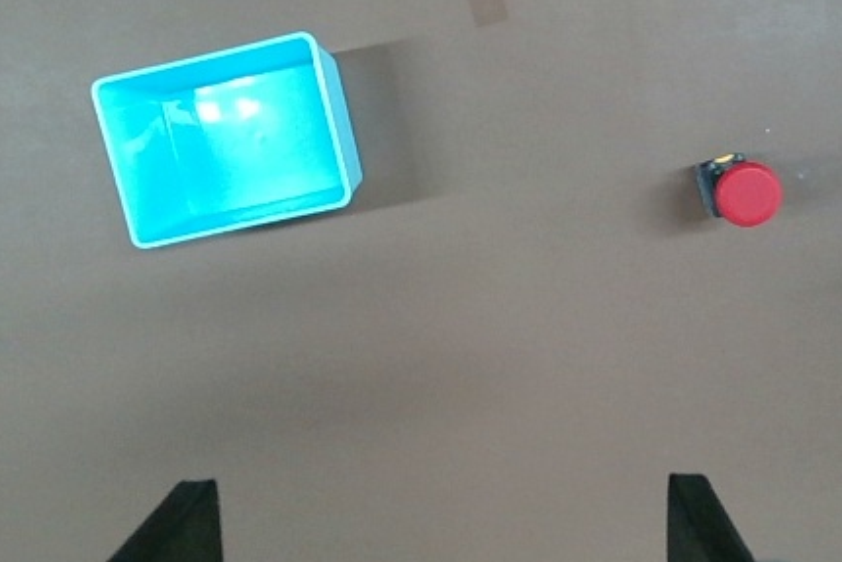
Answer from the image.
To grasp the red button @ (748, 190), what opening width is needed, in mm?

39 millimeters

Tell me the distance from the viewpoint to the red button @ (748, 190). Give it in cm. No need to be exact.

45 centimeters from the camera.

